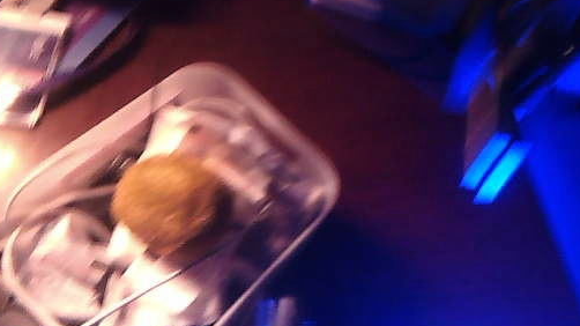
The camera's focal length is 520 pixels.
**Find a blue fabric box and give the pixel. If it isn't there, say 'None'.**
None

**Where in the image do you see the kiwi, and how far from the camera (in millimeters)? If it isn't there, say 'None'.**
166,204, 301 millimetres

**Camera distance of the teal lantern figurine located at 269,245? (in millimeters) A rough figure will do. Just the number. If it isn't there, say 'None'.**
None

